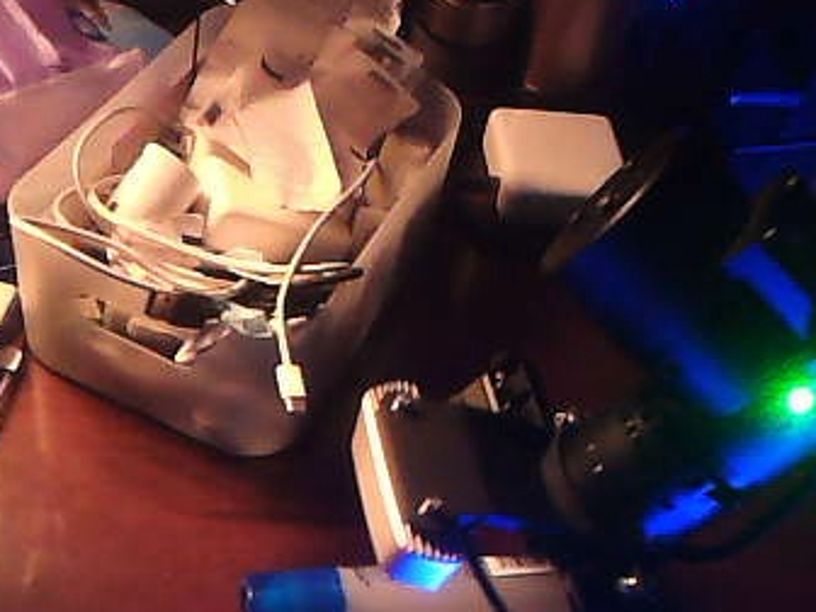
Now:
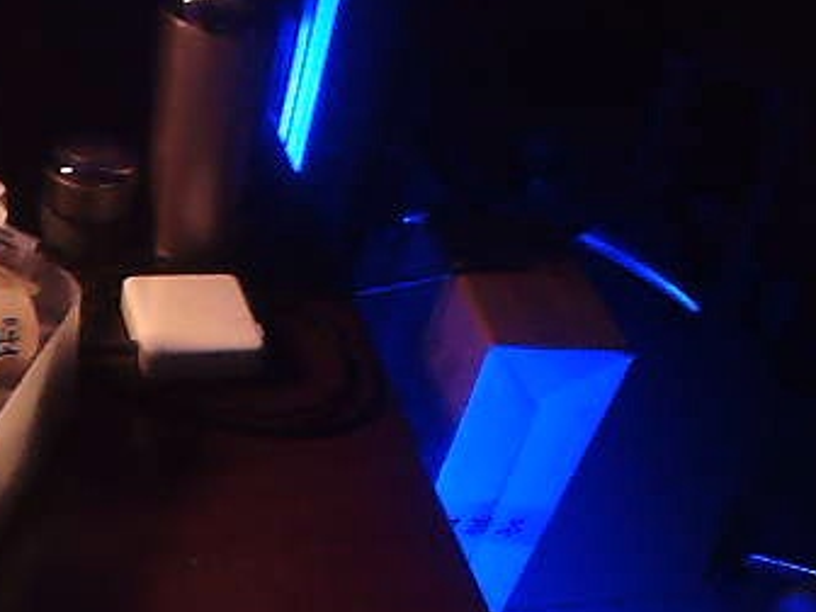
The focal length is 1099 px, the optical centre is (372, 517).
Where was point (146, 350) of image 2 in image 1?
[508, 188]
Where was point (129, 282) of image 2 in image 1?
[497, 114]
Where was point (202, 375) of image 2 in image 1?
[561, 222]
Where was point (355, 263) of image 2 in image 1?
[730, 120]
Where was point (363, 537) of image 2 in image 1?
hidden
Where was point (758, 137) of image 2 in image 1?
out of view
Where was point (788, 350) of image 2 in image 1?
out of view
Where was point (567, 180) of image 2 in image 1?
out of view
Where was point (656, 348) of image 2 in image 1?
out of view
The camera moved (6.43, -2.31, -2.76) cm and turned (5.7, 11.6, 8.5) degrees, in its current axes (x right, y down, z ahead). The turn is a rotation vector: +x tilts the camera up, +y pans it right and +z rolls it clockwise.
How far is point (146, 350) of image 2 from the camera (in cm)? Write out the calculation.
Match in image 1: (508, 188)
Lens distortion: small
Corrected for the turn = (508, 188) rotated by (-5.7, -11.6, -8.5) degrees = (244, 304)
Parallax in x = 244 - 146 = 98 px
Pixels from centre = 244 - 372 = -128 px
Depth = (focal length * move right - pixels from centre * move ahead) / parallax = (1099 * 6.43 - (-128) * (-2.76)) / 98 = (7066.57 - 353.28) / 98 = 6713.29 / 98 = 68.5 cm
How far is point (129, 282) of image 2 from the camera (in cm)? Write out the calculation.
Match in image 1: (497, 114)
Lens distortion: small
Corrected for the turn = (497, 114) rotated by (-5.7, -11.6, -8.5) degrees = (223, 236)
Parallax in x = 223 - 129 = 94 px
Pixels from centre = 223 - 372 = -149 px
Depth = (focal length * move right - pixels from centre * move ahead) / parallax = (1099 * 6.43 - (-149) * (-2.76)) / 94 = (7066.57 - 411.24) / 94 = 6655.33 / 94 = 70.8 cm
